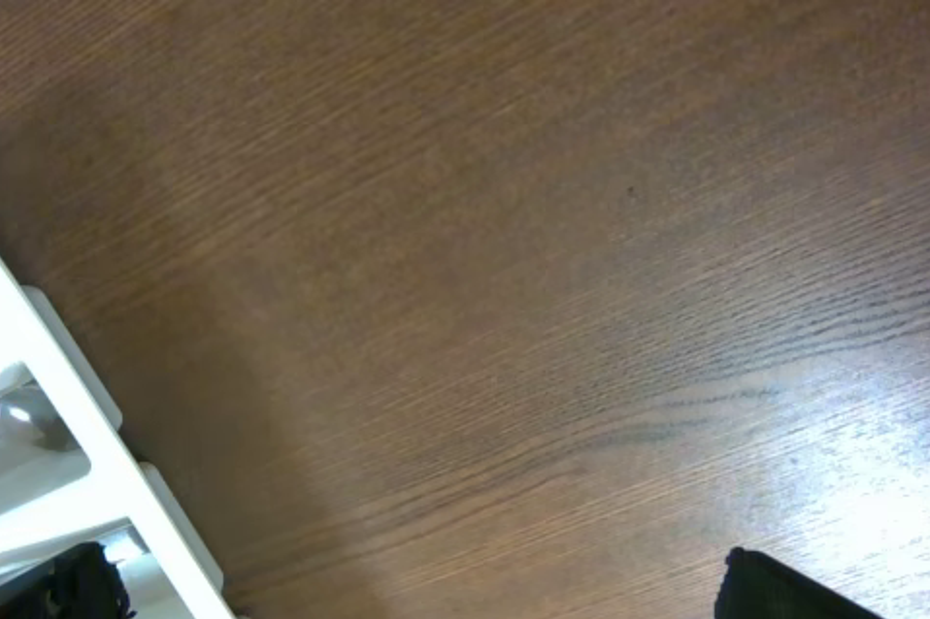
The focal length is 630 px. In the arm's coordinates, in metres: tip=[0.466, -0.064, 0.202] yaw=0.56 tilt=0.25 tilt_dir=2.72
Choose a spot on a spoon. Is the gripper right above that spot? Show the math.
Spoon: pixel (26, 423)
Spot straight below the gripper: (479, 324)
Offset right in the picture ≈ -0.247 m
Offset up in the picture ≈ -0.065 m
Picture right, in the arm's axes = (cos(yaw), sin(yaw)) = (cos(0.56), sin(0.56)) = (0.847, 0.531)
Picture up, in the arm's axes = (-sin(yaw), cos(yaw)) = (-0.531, 0.847)
Move = offset right × picture right + offset up × picture up = -0.247 × (0.847, 0.531) + (-0.065) × (-0.531, 0.847) = (-0.175, -0.186) m
Target = tip + move = (0.466, -0.064) + (-0.175, -0.186) = (0.291, -0.250) m
Distance to move = √((-0.175)² + (-0.186)²) = 0.255 m
Lined up (within 0.02 m)? 0.255 ≥ 0.02, so no
